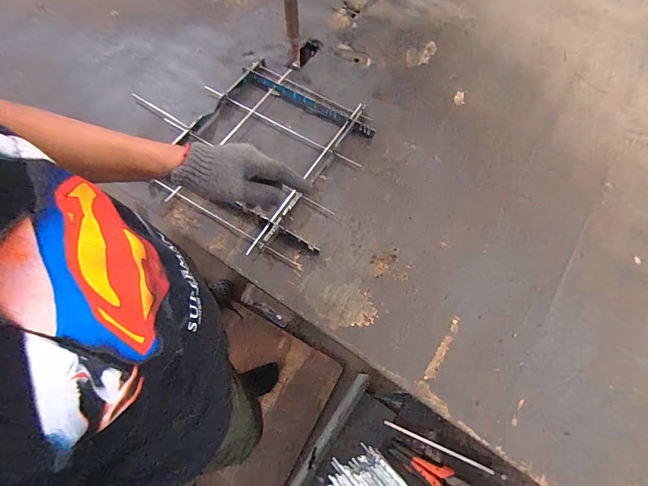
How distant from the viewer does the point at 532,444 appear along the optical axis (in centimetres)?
49.5

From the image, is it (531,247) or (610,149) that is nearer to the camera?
(531,247)

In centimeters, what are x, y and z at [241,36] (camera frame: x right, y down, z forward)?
(-18.9, -47.6, 80.8)

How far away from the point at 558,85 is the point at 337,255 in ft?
2.108

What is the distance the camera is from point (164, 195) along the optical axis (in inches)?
25.04

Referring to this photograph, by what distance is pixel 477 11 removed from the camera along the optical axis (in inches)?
33.60

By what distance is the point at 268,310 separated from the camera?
1278 millimetres

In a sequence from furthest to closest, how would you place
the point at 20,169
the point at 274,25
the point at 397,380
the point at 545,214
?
1. the point at 274,25
2. the point at 545,214
3. the point at 397,380
4. the point at 20,169

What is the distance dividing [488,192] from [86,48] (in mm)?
906

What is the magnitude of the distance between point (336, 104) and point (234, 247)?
367 millimetres

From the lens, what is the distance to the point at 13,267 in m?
0.203

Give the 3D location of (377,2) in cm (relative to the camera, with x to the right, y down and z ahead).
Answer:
(12.9, -58.0, 84.9)

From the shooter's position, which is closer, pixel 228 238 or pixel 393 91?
pixel 228 238

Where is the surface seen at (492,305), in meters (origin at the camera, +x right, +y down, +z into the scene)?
(0.277, 0.102, 0.578)

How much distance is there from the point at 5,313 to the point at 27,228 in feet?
0.206

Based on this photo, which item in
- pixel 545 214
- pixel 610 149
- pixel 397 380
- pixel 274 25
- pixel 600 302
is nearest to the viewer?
pixel 397 380

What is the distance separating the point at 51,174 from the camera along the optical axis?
0.847 feet

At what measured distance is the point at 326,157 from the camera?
0.678 meters

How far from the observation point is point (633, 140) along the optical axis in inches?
28.38

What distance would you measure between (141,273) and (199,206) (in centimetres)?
31.3

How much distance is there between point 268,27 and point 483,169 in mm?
584

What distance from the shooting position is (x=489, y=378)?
1.753 feet

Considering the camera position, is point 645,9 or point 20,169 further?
point 645,9
